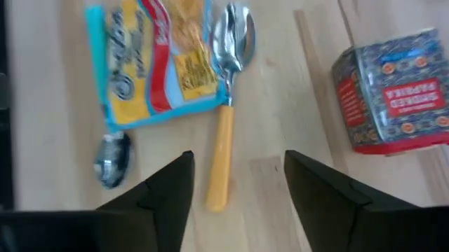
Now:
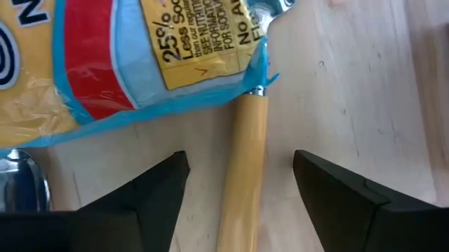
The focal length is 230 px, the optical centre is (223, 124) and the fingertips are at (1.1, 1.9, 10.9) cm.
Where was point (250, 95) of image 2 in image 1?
[224, 105]
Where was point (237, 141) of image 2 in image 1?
[218, 129]
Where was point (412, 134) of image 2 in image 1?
[316, 128]
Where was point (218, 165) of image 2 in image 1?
[210, 147]
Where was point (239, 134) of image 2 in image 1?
[219, 124]
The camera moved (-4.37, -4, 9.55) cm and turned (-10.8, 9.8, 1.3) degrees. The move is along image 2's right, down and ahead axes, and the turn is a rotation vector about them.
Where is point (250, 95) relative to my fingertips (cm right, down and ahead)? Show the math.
Match in image 1: (224, 105)
Lens distortion: small
With the camera's turn undone = (224, 105) rotated by (10.8, -9.8, -1.3) degrees = (183, 60)
Disparity in x = 183 - 250 = -67 px
Pixels from centre = 183 - 223 = -40 px
Depth = (focal length * move right - pixels from centre * move ahead) / disparity = (230 * (-4.37) - (-40) * 9.55) / (-67) = (-1005.1 - (-382)) / (-67) = -623.1 / (-67) = 9.3 cm
Right of the camera = (x - centre x) * depth / focal length = (250 - 223) * 9.3 / 230 = 1.1 cm
Down from the camera = (y - centre y) * depth / focal length = (95 - 124) * 9.3 / 230 = -1.2 cm
Offset = (right, down, depth) - fingertips = (1.1, -1.2, 9.3) - (1.1, 1.9, 10.9) = (0.0, -3.1, -1.6) cm
Is that point where the fingertips would close? no
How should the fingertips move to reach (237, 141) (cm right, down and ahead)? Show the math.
Match in image 1: (218, 129)
Lens distortion: small
With the camera's turn undone = (218, 129) rotated by (10.8, -9.8, -1.3) degrees = (177, 85)
Disparity in x = 177 - 237 = -60 px
Pixels from centre = 177 - 223 = -46 px
Depth = (focal length * move right - pixels from centre * move ahead) / disparity = (230 * (-4.37) - (-46) * 9.55) / (-60) = (-1005.1 - (-439.3)) / (-60) = -565.8 / (-60) = 9.4 cm
Right of the camera = (x - centre x) * depth / focal length = (237 - 223) * 9.4 / 230 = 0.6 cm
Down from the camera = (y - centre y) * depth / focal length = (141 - 124) * 9.4 / 230 = 0.7 cm
Offset = (right, down, depth) - fingertips = (0.6, 0.7, 9.4) - (1.1, 1.9, 10.9) = (-0.5, -1.2, -1.5) cm
Is that point where the fingertips would close? maybe
